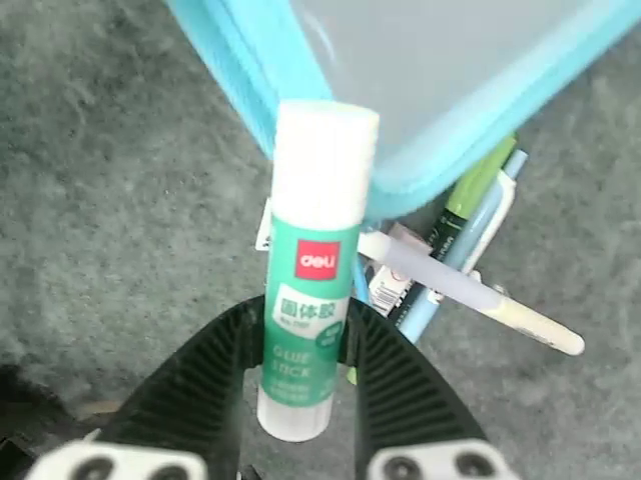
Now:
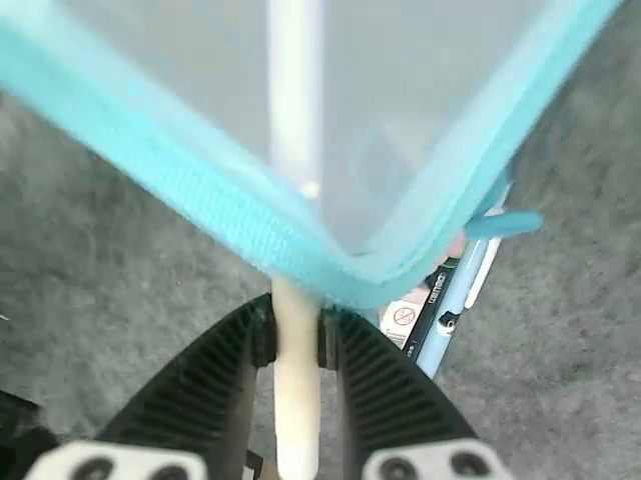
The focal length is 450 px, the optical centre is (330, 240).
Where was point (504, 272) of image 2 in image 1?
[501, 249]
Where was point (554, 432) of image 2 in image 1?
[511, 431]
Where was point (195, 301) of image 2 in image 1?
[179, 218]
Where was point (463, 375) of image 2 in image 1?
[439, 353]
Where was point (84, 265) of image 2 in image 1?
[64, 150]
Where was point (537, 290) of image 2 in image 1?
[528, 275]
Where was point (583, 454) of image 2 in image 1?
[533, 460]
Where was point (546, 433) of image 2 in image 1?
[503, 431]
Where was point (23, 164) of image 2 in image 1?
[29, 18]
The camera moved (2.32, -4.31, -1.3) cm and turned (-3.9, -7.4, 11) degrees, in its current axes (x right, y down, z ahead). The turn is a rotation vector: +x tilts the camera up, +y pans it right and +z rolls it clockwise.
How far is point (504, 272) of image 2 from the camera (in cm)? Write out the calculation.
Same point in image 1: (501, 249)
Lens distortion: small
With the camera's turn undone = (501, 249) rotated by (3.9, 7.4, -11) degrees = (567, 177)
Parallax in y = 177 - 272 = -95 px
Pixels from centre = 177 - 240 = -63 px
Depth = (focal length * move down - pixels from centre * move ahead) / parallax = (450 * (-4.31) - (-63) * (-1.3)) / (-95) = (-1939.5 - 81.9) / (-95) = -2021.4 / (-95) = 21.3 cm
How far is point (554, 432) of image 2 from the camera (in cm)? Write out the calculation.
Same point in image 1: (511, 431)
Lens distortion: small
With the camera's turn undone = (511, 431) rotated by (3.9, 7.4, -11) degrees = (610, 363)
Parallax in y = 363 - 432 = -69 px
Pixels from centre = 363 - 240 = 123 px
Depth = (focal length * move down - pixels from centre * move ahead) / parallax = (450 * (-4.31) - 123 * (-1.3)) / (-69) = (-1939.5 - (-159.9)) / (-69) = -1779.6 / (-69) = 25.8 cm
